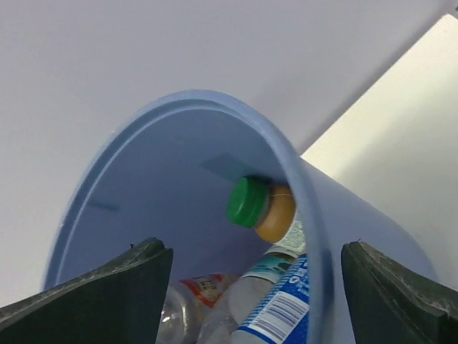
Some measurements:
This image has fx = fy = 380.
(1) To put the bin at (198,140) at the green cap at (247,198), which way in the frame must it move? Choose up or down.
(a) down
(b) up
Solution: (a)
(2) Name the horizontal direction in the image that the bin at (198,140) should be moved to align with the gripper.
(a) right
(b) left
Solution: (a)
